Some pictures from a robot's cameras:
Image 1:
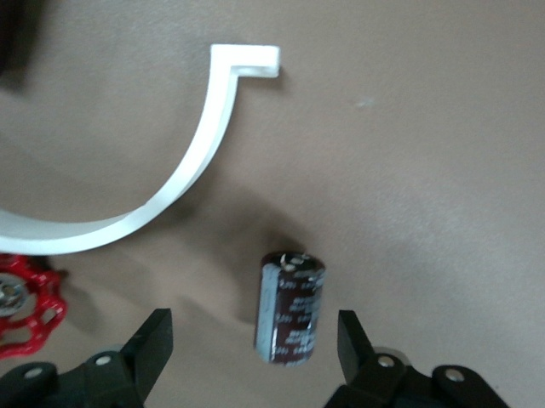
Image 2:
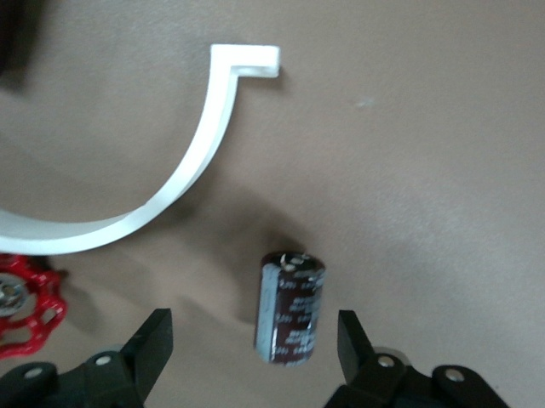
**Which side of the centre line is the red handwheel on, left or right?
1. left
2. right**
1

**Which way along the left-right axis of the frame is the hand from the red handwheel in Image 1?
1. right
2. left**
1

